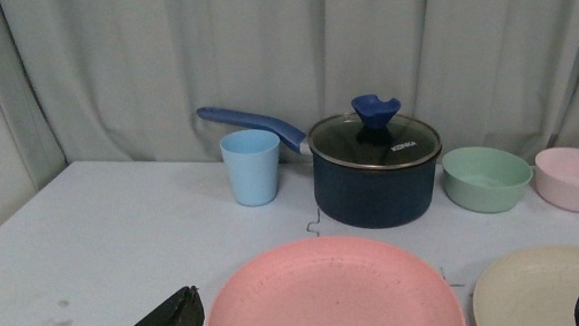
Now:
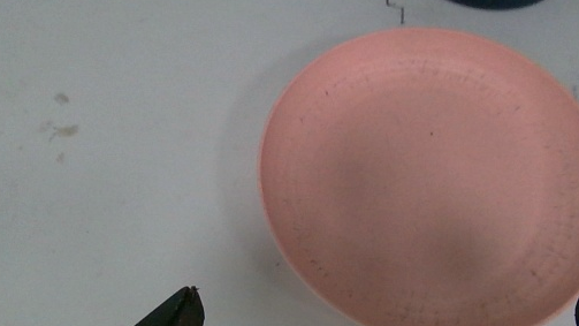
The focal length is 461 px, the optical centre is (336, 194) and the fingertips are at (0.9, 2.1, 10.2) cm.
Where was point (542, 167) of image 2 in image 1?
[420, 317]
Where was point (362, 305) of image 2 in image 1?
out of view
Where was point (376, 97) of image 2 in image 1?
[298, 283]
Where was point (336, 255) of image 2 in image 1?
out of view
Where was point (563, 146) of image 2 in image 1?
[432, 302]
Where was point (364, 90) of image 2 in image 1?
[289, 280]
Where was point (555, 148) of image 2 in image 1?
[427, 303]
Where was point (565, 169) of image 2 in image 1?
[435, 316]
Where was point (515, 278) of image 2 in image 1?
out of view
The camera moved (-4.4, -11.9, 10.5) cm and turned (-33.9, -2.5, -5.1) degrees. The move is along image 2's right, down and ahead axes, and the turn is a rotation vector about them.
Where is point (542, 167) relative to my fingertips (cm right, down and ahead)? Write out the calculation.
Same point in image 1: (420, 317)
Lens distortion: small
Corrected for the turn = (420, 317) rotated by (33.9, 2.5, 5.1) degrees = (444, 44)
Parallax in y = 44 - 167 = -123 px
Pixels from centre = 44 - 194 = -150 px
Depth = (focal length × move down - pixels from centre × move ahead) / parallax = (461 × (-11.9) - (-150) × 10.5) / (-123) = (-5485.9 - (-1575)) / (-123) = -3910.9 / (-123) = 31.8 cm
Right of the camera = (x - centre x) × depth / focal length = (542 - 336) × 31.8 / 461 = 14.2 cm
Down from the camera = (y - centre y) × depth / focal length = (167 - 194) × 31.8 / 461 = -1.9 cm
Offset = (right, down, depth) - fingertips = (14.2, -1.9, 31.8) - (0.9, 2.1, 10.2) = (13.3, -4.0, 21.6) cm
Would the fingertips close on that exact spot? no
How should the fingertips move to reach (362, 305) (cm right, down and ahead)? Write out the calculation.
Same point in image 1: out of view, so can't triangulate
Estimated depth ≈ 26.9 cm
Right of the camera = (x - centre x) × depth / focal length = (362 - 336) × 26.9 / 461 = 1.5 cm
Down from the camera = (y - centre y) × depth / focal length = (305 - 194) × 26.9 / 461 = 6.5 cm
Offset = (right, down, depth) - fingertips = (1.5, 6.5, 26.9) - (0.9, 2.1, 10.2) = (0.6, 4.4, 16.7) cm
Would the fingertips close on that exact spot? no
